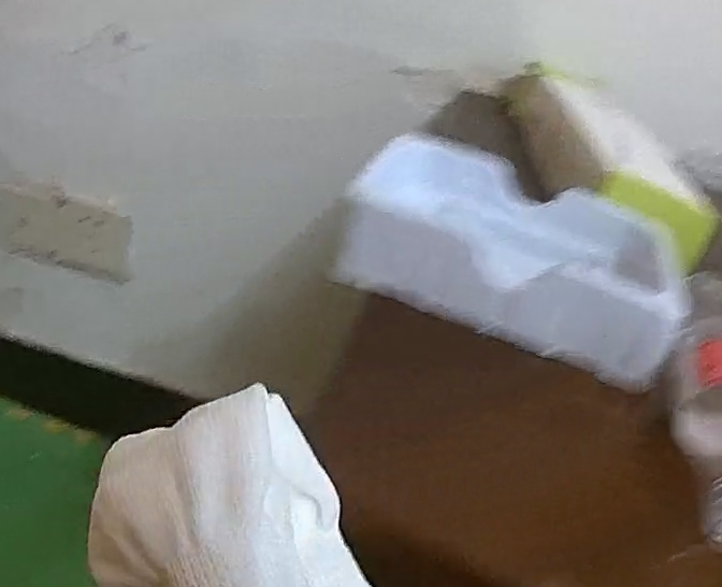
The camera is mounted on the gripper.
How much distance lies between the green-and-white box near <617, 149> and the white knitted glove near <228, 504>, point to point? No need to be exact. roughly 23 cm
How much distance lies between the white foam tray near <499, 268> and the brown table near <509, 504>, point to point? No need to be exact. roughly 8 cm
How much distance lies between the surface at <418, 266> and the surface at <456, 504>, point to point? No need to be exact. roughly 8 cm
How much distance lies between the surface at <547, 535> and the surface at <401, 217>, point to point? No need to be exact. roughly 10 cm
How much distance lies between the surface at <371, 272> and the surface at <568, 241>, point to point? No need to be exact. roughly 9 cm
